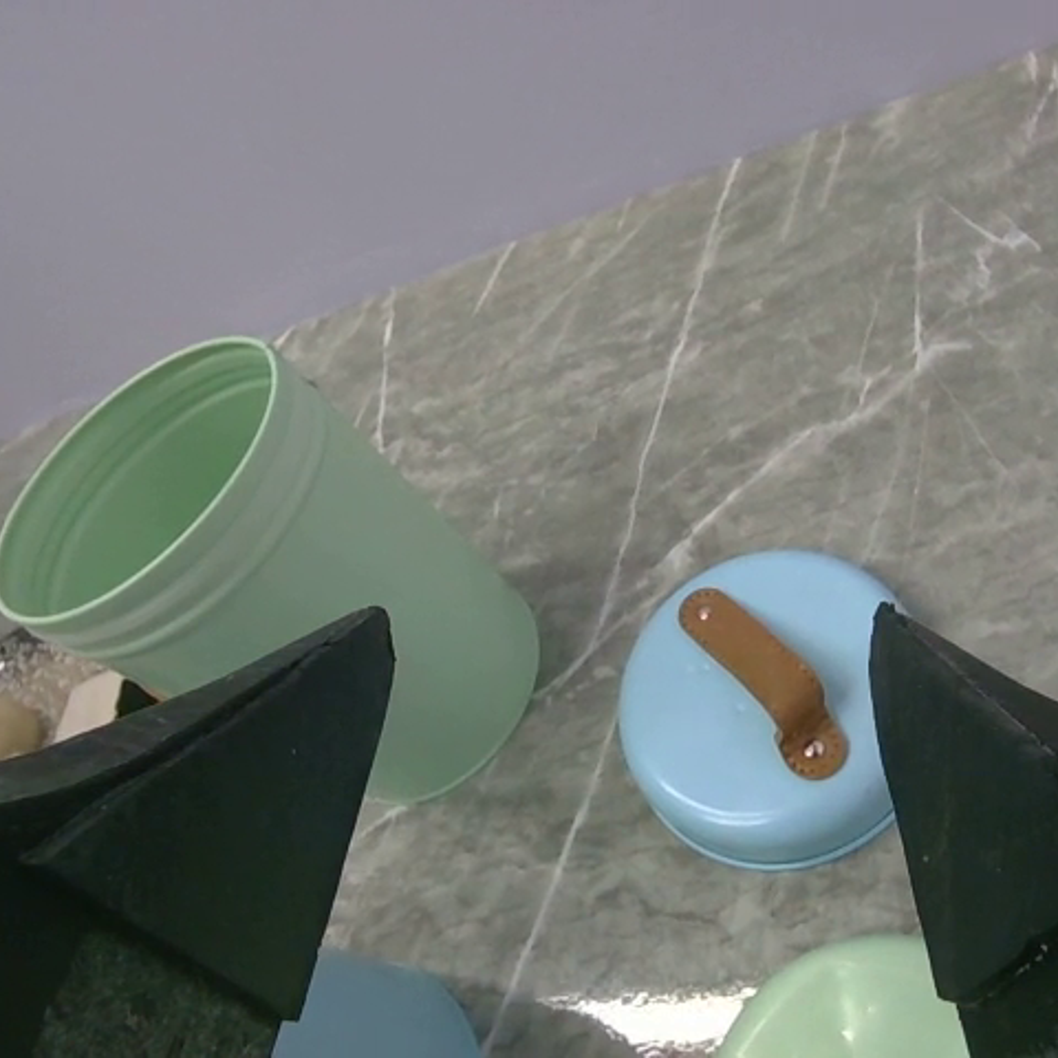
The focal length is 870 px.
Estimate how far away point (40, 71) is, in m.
0.473
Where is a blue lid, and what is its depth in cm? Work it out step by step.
Position in the image: (706, 761)
Endpoints: (754, 867), (758, 554)
Span in the image = √((758 - 754)² + (867 - 554)²) = 313 px
True span ≈ 10.5 cm
Depth = focal length × true span / span in the image = 870 × 10.5 / 313 = 29.2 cm
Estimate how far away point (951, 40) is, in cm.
45.1
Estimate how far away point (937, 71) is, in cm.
46.3
